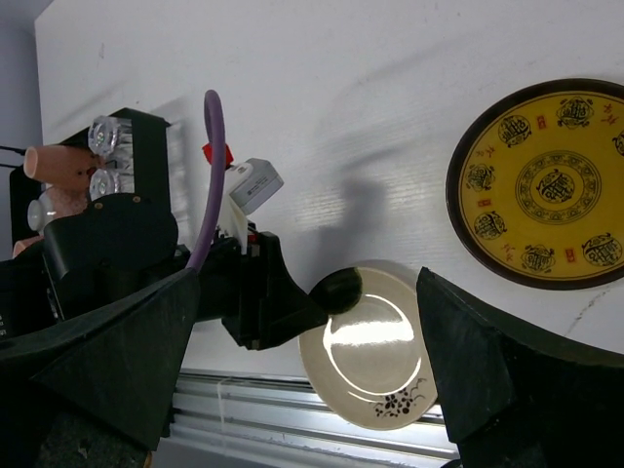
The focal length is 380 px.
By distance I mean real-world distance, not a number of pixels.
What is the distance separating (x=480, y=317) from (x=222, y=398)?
18.32 inches

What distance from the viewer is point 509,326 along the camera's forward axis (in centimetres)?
9.0

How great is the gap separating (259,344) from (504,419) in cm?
26.8

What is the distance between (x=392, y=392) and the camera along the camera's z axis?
1.171 feet

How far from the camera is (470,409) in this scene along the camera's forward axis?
0.316 ft

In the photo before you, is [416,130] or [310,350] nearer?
[416,130]

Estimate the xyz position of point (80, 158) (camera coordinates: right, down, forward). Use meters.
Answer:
(-0.357, -0.110, 0.567)

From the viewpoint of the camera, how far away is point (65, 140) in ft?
1.854

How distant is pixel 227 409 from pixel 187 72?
44.9 cm

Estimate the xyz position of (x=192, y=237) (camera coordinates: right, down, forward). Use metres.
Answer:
(-0.172, 0.007, 0.518)

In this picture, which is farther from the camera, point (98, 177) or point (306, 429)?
point (98, 177)

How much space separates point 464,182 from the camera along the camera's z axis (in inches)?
12.41

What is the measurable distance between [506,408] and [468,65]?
314 mm

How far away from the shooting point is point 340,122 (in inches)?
15.35

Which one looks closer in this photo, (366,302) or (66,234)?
(66,234)

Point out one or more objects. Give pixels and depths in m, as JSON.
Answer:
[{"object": "yellow ornate plate", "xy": [546, 180], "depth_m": 0.288}]

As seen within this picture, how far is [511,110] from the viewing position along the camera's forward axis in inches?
11.62

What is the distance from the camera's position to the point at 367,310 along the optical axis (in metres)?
0.376
